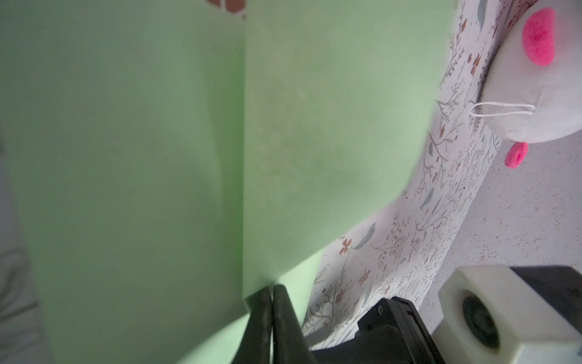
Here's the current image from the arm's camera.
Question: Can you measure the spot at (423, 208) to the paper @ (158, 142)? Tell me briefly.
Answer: Measured point to point, the spot at (423, 208) and the paper @ (158, 142) are 27.4 cm apart.

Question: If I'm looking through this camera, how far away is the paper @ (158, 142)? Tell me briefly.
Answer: The paper @ (158, 142) is at a depth of 5.0 cm.

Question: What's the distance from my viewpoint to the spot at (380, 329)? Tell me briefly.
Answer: Seen from the camera, the spot at (380, 329) lies at a depth of 13.2 cm.

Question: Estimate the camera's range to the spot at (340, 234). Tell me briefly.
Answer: The camera is separated from the spot at (340, 234) by 11.9 cm.

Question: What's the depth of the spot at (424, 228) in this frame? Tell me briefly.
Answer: From where the picture was taken, the spot at (424, 228) is about 27.2 cm away.

